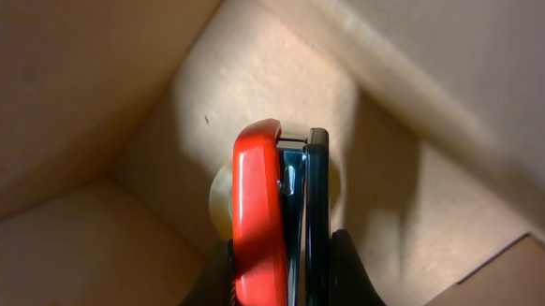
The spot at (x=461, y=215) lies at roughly 15 centimeters from the camera.
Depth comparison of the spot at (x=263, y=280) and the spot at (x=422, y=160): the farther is the spot at (x=422, y=160).
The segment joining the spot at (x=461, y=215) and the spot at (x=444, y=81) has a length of 7 centimeters.
